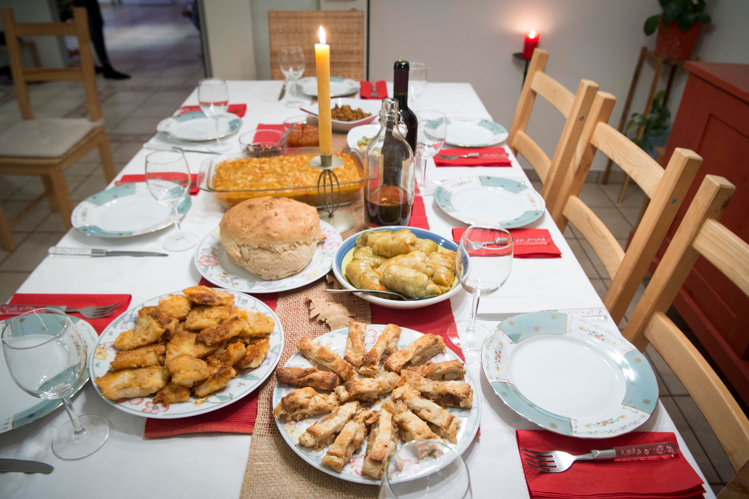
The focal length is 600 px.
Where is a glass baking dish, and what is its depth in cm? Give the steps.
Position in the image: (278, 192)
Edges: (198, 180), (362, 178)
Size in pixels = √((362 − 198)² + (180 − 178)²) = 164 px
True size ≈ 36.5 cm
Distance = focal length × true size ÷ size in pixels = 600 × 36.5 ÷ 164 = 133.5 cm
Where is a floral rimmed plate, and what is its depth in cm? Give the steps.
Position in the image: (359, 456)
Edges: (276, 419), (480, 396)
Size in pixels = √((480 − 276)² + (419 − 396)²) = 205 px
True size ≈ 27.7 cm
Distance = focal length × true size ÷ size in pixels = 600 × 27.7 ÷ 205 = 81.1 cm
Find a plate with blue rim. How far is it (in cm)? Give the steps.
Position in the image: (569, 374)
Edges: (484, 343), (654, 404)
Size in pixels = √((654 − 484)² + (404 − 343)²) = 181 px
True size ≈ 27.3 cm
Distance = focal length × true size ÷ size in pixels = 600 × 27.3 ÷ 181 = 90.5 cm
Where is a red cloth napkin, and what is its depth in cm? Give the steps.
Position in the image: (608, 471)
Edges: (521, 460), (701, 479)
Size in pixels = √((701 − 521)² + (479 − 460)²) = 181 px
True size ≈ 23.4 cm
Distance = focal length × true size ÷ size in pixels = 600 × 23.4 ÷ 181 = 77.6 cm
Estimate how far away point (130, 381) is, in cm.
84.2
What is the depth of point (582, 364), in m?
0.93
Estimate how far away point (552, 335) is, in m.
0.98
